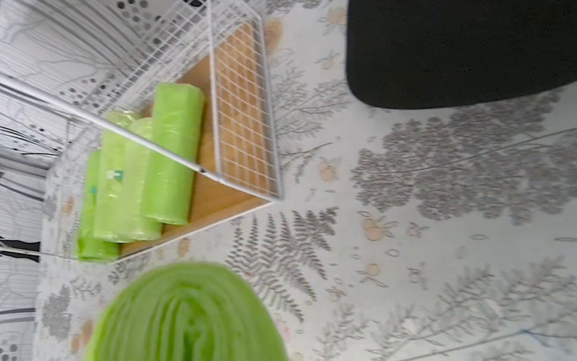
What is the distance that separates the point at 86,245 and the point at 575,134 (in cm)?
45.3

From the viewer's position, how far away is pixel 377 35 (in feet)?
0.978

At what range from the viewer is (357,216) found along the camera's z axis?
0.967 ft

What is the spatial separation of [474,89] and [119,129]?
8.31 inches

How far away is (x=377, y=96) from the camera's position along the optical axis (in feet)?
0.956

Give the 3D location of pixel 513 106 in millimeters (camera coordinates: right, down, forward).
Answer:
(128, -39, 262)

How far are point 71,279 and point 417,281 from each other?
0.524m

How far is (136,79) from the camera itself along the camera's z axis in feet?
1.776

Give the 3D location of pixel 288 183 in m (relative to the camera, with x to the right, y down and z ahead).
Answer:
(-0.003, 0.003, 0.337)

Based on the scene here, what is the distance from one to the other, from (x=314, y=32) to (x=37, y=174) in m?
0.708

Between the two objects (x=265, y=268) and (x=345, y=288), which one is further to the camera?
(x=265, y=268)

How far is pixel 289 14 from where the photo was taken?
0.386 m

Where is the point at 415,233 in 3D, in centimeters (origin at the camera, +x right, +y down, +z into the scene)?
(8.0, 3.4, 27.1)

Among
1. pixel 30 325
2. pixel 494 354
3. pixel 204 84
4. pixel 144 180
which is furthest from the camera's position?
pixel 30 325

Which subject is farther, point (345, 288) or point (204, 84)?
point (204, 84)

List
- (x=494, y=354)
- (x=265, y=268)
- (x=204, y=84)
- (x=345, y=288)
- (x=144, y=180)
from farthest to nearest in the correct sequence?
(x=204, y=84) → (x=144, y=180) → (x=265, y=268) → (x=345, y=288) → (x=494, y=354)

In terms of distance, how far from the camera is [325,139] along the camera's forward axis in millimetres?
327

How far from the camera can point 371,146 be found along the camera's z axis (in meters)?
0.303

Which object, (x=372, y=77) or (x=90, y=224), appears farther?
(x=90, y=224)

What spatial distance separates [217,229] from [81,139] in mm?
423

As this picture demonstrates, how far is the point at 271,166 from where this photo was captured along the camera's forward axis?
1.115 feet

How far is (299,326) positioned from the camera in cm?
29.7

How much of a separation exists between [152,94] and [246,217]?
10.25 inches
